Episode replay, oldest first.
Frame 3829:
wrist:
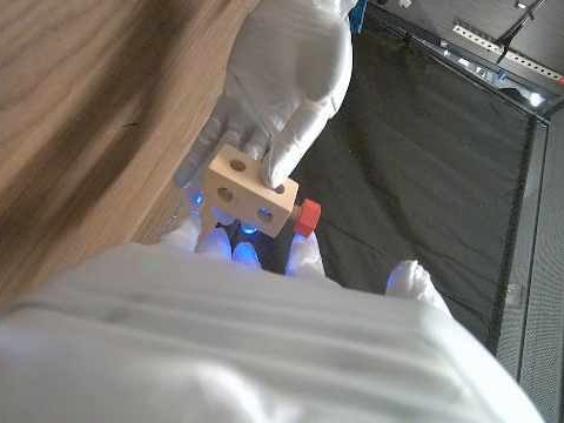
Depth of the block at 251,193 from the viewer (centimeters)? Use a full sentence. Relative to the camera, the block at 251,193 sits at a depth of 18.5 cm.
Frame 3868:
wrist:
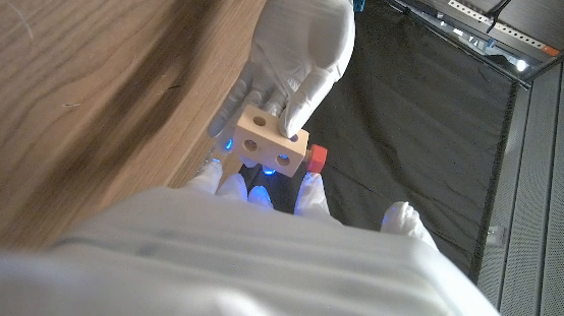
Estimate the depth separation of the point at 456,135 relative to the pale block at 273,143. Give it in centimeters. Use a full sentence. Taking the pale block at 273,143 as the reference, the point at 456,135 is farther away by 62.8 cm.
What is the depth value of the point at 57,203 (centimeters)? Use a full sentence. The range from the camera to the point at 57,203 is 21.1 cm.
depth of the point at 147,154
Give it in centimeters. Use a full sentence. The point at 147,154 lies at roughly 29.5 cm from the camera.
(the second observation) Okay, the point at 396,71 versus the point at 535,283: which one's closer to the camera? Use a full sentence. Of the point at 396,71 and the point at 535,283, nearest the camera position is the point at 396,71.
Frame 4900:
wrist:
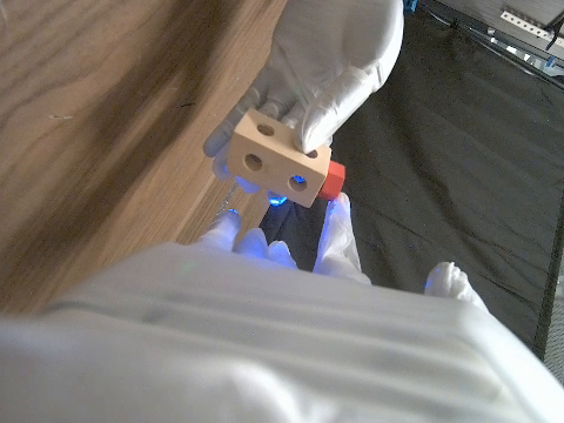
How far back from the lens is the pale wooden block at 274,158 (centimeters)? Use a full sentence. The camera's distance to the pale wooden block at 274,158 comes out to 18.3 cm.
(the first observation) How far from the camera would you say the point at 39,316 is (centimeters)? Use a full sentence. The camera depth at the point at 39,316 is 5.7 cm.
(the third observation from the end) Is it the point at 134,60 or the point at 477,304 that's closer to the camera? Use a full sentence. Between the point at 477,304 and the point at 134,60, the nearer to the camera turns out to be the point at 134,60.
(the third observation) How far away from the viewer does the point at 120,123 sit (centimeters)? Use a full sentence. The point at 120,123 lies at roughly 22.5 cm from the camera.
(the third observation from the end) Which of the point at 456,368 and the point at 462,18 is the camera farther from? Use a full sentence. Comparing the point at 462,18 and the point at 456,368, the more distant object is the point at 462,18.
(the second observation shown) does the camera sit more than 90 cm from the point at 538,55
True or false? True.
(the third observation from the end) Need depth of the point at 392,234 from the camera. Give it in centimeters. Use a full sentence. The point at 392,234 sits 77.0 cm from the camera.
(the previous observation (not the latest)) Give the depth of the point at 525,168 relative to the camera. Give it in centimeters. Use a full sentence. The point at 525,168 sits 145.4 cm from the camera.
